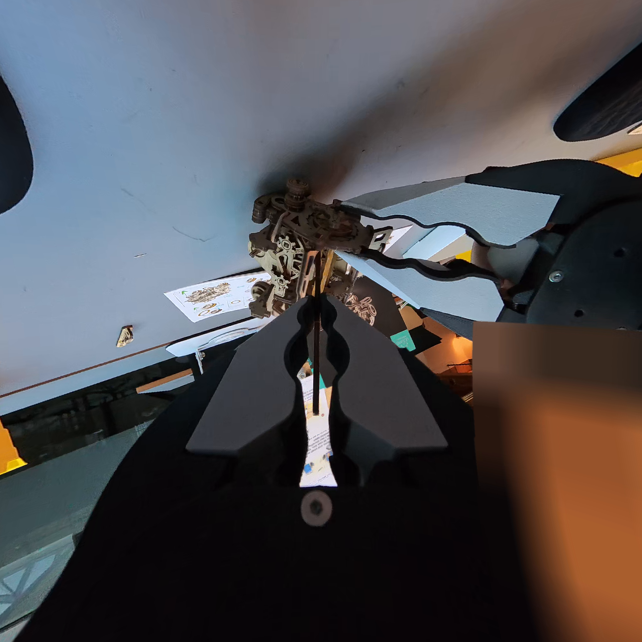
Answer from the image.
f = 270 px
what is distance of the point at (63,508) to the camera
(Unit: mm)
Estimated at 3339 millimeters.
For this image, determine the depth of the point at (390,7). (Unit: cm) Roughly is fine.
Estimated at 10 centimeters.
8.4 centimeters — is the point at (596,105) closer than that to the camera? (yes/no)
no
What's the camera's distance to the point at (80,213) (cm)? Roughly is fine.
Approximately 13 centimeters.
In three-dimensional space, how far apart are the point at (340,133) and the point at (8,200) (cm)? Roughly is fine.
My estimate is 15 centimeters.
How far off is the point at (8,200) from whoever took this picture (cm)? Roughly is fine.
Close to 9 centimeters.
